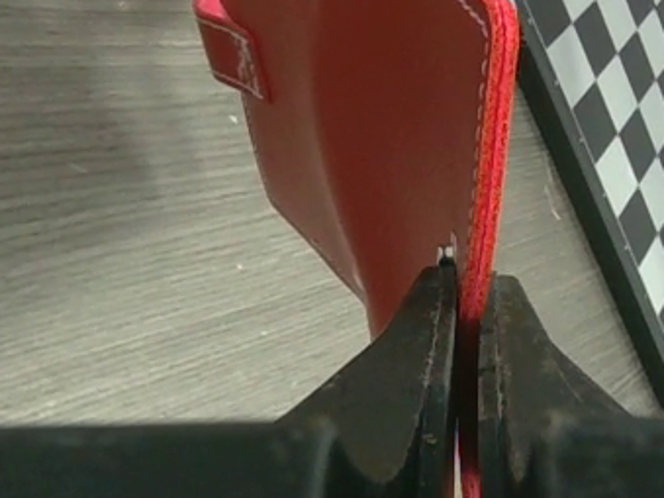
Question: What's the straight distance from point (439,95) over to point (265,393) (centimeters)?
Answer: My estimate is 20.7 cm.

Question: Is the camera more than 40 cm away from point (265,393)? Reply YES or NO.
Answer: NO

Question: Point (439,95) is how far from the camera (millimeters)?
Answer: 125 mm, roughly.

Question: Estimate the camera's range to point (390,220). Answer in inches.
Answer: The depth is 6.2 in.

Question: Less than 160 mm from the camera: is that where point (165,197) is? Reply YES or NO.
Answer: NO

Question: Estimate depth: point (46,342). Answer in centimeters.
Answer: The depth is 26.4 cm.

